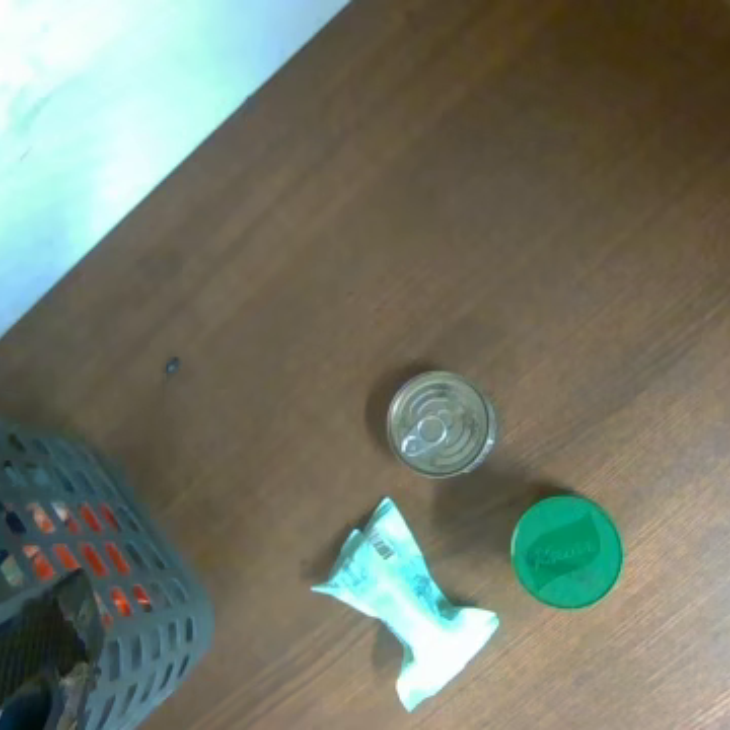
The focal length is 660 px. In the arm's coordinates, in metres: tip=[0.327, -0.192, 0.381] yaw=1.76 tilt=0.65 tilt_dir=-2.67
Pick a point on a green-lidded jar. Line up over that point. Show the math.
Green-lidded jar: at (566, 546)
Spot straight below the gripper: (546, 518)
Offset right in the image ≈ 0.011 m
Offset up in the image ≈ -0.015 m
Image right, in the arm's axes = (cos(yaw), sin(yaw)) = (cos(1.76), sin(1.76)) = (-0.188, 0.982)
Image up, in the arm's axes = (-sin(yaw), cos(yaw)) = (-0.982, -0.188)
Move = offset right · image right + offset up · image up = 0.011 · (-0.188, 0.982) + (-0.015) · (-0.982, -0.188) = (0.013, 0.014) m
Goal = tip + move = (0.327, -0.192) + (0.013, 0.014) = (0.340, -0.178) m
Length of the move = √(0.013² + 0.014²) = 0.019 m
Lined up already (within 0.02 m)? 0.019 < 0.02, so yes
